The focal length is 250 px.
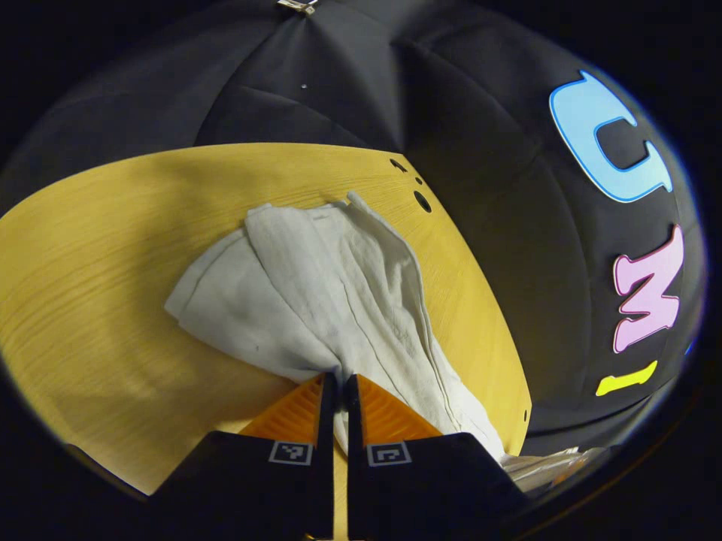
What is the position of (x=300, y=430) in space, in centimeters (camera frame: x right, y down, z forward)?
(-2.2, 7.1, 7.2)

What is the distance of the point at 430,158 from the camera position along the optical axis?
0.526 meters

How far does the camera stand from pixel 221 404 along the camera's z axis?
9.5cm

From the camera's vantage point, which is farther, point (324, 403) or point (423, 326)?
point (423, 326)

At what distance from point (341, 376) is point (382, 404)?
0.040 m

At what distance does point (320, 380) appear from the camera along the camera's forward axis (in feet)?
0.387

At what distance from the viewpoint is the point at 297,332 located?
0.424ft

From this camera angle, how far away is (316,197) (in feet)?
0.763

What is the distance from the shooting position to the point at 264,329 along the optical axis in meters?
0.121

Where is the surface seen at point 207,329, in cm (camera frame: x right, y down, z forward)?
(-8.1, 3.6, 10.6)

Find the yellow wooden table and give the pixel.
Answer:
[87,300]

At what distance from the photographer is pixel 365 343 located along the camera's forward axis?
0.547ft

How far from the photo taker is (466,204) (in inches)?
20.80

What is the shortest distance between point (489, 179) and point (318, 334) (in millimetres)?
529

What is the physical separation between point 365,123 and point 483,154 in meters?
0.283

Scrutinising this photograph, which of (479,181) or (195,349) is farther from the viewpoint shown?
(479,181)

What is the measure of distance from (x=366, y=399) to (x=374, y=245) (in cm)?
15.7

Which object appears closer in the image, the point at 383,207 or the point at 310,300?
the point at 310,300
